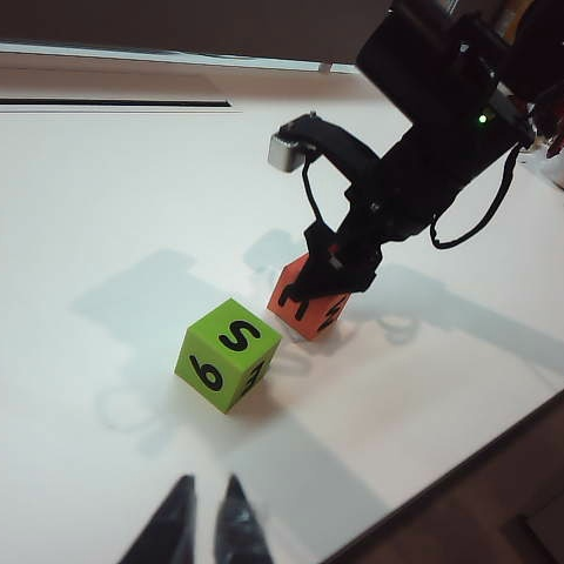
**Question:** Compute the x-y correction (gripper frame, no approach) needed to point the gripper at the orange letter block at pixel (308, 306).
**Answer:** right by 4.5 cm; down by 15.4 cm

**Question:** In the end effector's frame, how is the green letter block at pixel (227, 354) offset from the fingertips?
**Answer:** left by 1.6 cm; down by 13.1 cm; forward by 21.9 cm

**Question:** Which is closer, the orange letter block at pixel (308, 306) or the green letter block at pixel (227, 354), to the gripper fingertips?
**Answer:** the green letter block

